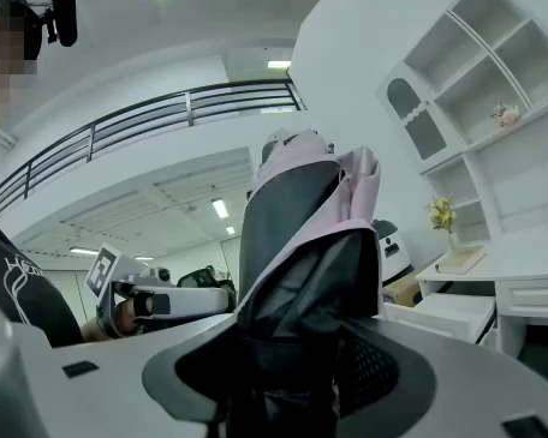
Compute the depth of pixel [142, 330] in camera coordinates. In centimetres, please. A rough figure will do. Pixel [142, 330] sits about 16 centimetres away.
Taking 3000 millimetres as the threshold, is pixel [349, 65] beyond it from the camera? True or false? False.
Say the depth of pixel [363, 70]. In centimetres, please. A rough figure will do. Somewhere near 129 centimetres.
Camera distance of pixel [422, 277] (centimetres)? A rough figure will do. Looks like 73 centimetres.
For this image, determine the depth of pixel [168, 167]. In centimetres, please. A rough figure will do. The depth is 197 centimetres.
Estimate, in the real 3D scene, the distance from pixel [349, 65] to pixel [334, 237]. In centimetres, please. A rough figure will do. About 219 centimetres apart.
